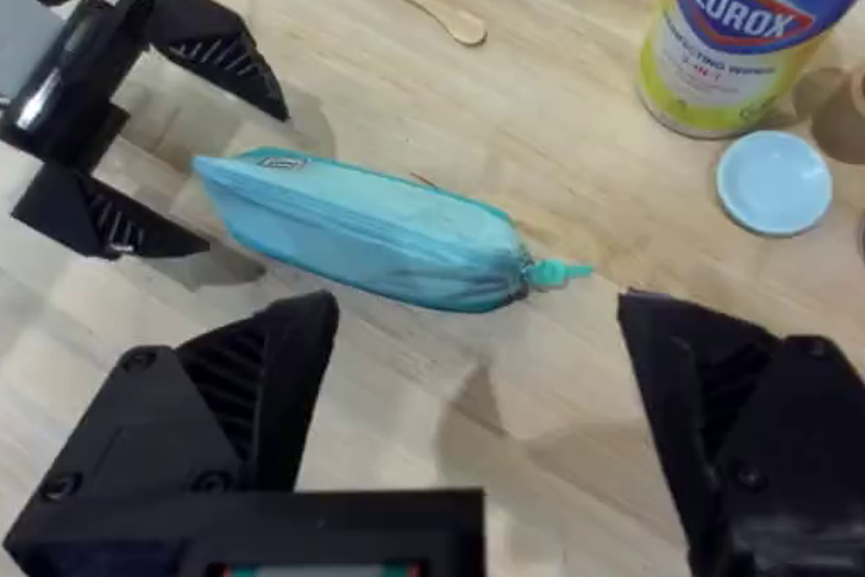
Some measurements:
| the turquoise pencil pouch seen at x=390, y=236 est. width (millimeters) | 77 |
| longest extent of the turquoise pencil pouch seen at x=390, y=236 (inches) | 10.0 |
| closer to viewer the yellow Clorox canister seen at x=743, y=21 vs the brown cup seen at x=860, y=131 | yellow Clorox canister |
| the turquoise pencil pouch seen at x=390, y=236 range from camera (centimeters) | 38.7 |
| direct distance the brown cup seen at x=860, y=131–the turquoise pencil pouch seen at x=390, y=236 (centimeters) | 32.7 |
